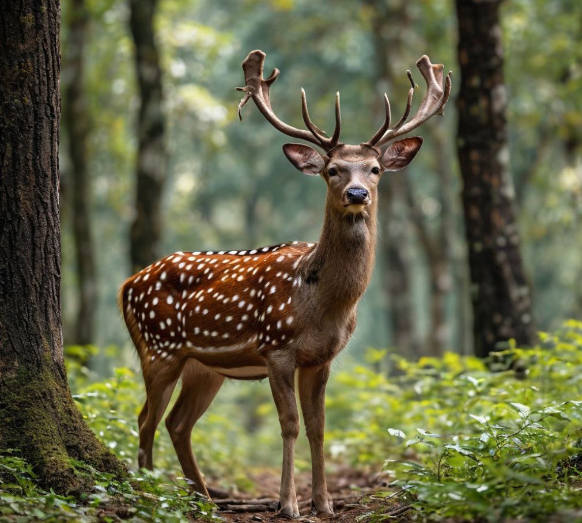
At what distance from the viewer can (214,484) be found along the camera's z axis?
1689 centimetres

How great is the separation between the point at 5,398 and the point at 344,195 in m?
3.09

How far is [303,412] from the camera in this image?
1313 cm

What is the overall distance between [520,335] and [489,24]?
3684mm

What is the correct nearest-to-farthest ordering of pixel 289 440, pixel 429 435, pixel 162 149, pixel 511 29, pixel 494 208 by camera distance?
pixel 429 435, pixel 289 440, pixel 494 208, pixel 162 149, pixel 511 29

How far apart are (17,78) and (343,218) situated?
297cm

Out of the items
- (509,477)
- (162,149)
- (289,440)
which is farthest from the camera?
(162,149)

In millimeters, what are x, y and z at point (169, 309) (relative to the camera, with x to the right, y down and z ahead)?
(-1016, 403, 13922)

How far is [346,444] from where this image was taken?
64.6 feet

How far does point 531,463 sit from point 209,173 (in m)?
57.0

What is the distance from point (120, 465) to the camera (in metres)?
10.8

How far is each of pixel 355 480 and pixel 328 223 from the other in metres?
5.17

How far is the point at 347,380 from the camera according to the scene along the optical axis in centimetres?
2280

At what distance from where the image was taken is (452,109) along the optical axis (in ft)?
166

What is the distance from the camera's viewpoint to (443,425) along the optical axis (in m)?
15.8

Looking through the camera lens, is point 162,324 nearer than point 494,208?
Yes

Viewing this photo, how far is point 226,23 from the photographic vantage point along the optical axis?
216ft

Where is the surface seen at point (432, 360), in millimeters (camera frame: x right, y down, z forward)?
(1531, 1070, 17984)

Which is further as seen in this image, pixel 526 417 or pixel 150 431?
pixel 150 431

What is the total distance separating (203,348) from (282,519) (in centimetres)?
201

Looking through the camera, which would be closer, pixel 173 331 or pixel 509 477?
pixel 509 477

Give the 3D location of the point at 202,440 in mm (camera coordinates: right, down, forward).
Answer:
(-1039, 2101, 19516)

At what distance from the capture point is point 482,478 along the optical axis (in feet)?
30.5
